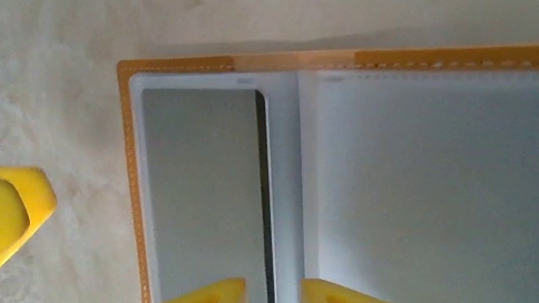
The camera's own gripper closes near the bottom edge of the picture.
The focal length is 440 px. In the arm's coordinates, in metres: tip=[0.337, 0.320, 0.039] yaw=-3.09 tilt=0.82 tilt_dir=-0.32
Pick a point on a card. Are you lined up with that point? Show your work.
Card: pixel (264, 231)
Spot straight below the gripper: (349, 258)
Gap right in the picture ≈ -0.022 m
Gap up in the picture ≈ 0.005 m
Picture right, in the arm's axes = (cos(yaw), sin(yaw)) = (cos(-3.09), sin(-3.09)) = (-0.999, -0.052)
Picture up, in the arm's axes = (-sin(yaw), cos(yaw)) = (0.052, -0.999)
Move = gap right * picture right + gap up * picture up = -0.022 * (-0.999, -0.052) + 0.005 * (0.052, -0.999) = (0.022, -0.004) m
New position = tip + move = (0.337, 0.320) + (0.022, -0.004) = (0.359, 0.316) m
Distance to move = sqrt(0.022^2 + (-0.004)^2) = 0.022 m
Lined up (within 0.02 m)? 0.022 >= 0.02, so no
